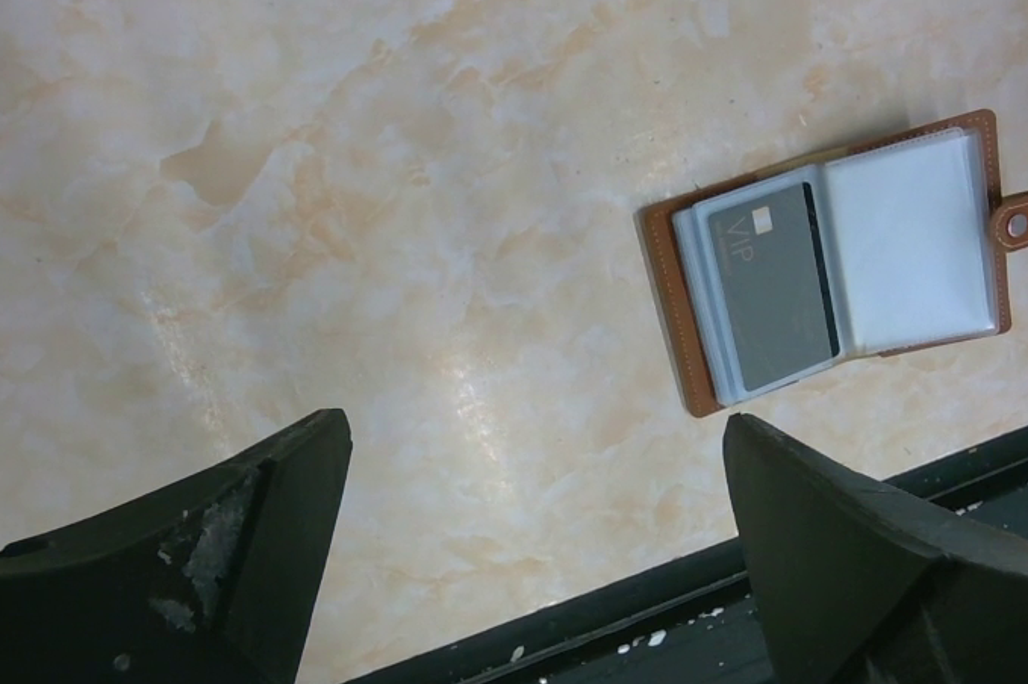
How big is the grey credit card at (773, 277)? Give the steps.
Physical span ≈ 8.4 cm
Edges: (757, 198), (793, 373)
Apparent span = √((793 − 757)² + (373 − 198)²) = 179 px
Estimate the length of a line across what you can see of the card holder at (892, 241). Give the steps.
Physical span ≈ 10.1 cm
Edges: (823, 152), (880, 355)
Apparent span = √((880 − 823)² + (355 − 152)²) = 211 px
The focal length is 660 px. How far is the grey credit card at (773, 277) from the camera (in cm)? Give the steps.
Depth = focal length × physical span / apparent span = 660 × 8.4 / 179 = 31.0 cm
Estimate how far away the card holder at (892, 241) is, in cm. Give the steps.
Depth = focal length × physical span / apparent span = 660 × 10.1 / 211 = 31.6 cm
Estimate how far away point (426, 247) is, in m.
0.280
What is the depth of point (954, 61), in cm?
30.5
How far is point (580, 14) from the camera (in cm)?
27.1
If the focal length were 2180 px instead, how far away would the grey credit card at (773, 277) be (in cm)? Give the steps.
Depth = focal length × physical span / apparent span = 2180 × 8.4 / 179 = 102.3 cm
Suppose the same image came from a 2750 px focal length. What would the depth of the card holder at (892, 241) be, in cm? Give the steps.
Depth = focal length × physical span / apparent span = 2750 × 10.1 / 211 = 131.6 cm
